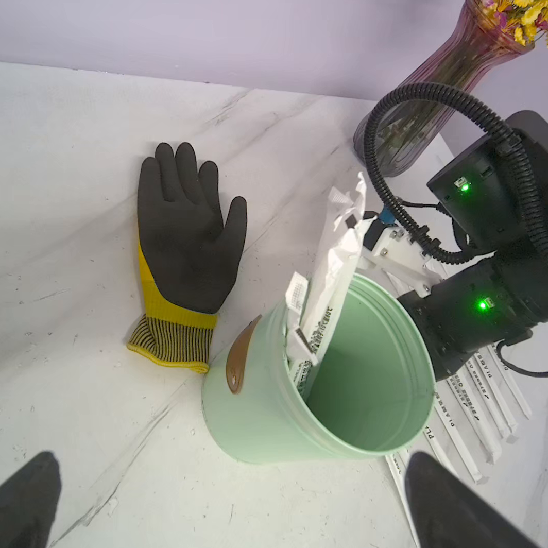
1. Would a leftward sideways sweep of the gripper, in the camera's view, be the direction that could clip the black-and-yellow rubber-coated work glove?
Yes
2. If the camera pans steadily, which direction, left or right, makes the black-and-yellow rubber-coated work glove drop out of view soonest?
Right
